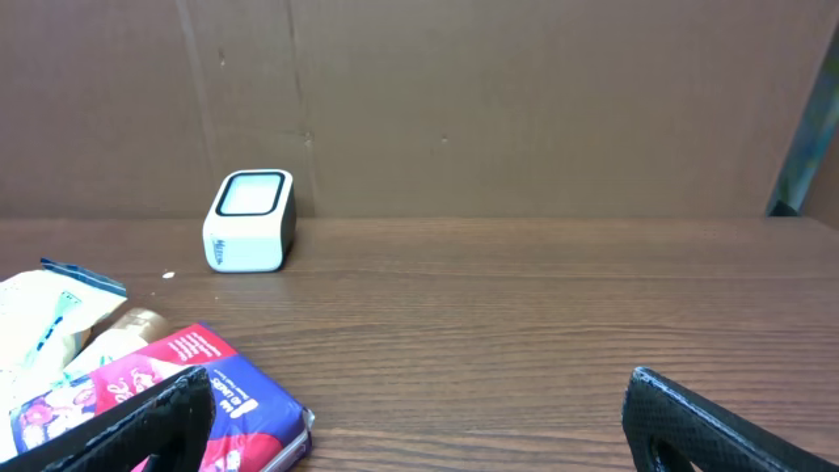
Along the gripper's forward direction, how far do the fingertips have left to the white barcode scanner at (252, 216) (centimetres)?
Around 38.5 cm.

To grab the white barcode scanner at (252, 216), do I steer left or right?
Left.

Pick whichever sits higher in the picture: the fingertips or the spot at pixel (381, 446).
The fingertips.

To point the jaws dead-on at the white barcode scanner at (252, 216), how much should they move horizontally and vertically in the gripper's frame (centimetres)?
Left: 19.3 cm, then down: 11.6 cm.

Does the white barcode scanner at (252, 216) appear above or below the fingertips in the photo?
Above.

